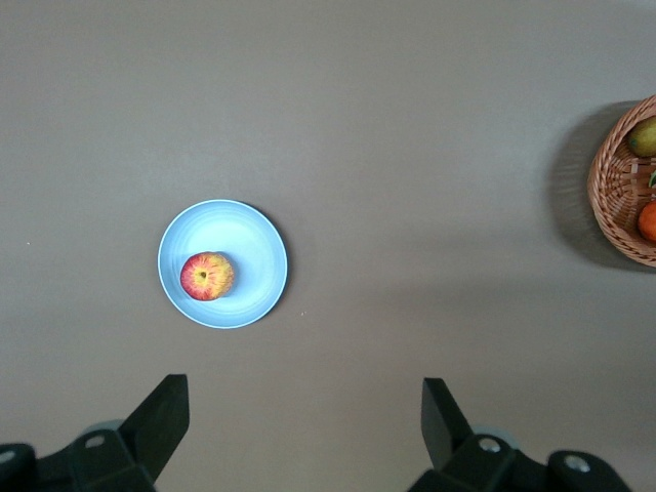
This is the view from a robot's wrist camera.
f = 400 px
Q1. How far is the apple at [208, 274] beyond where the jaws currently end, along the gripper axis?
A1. 40.5cm

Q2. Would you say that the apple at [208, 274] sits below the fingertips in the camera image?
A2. no

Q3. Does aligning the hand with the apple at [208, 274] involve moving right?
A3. no

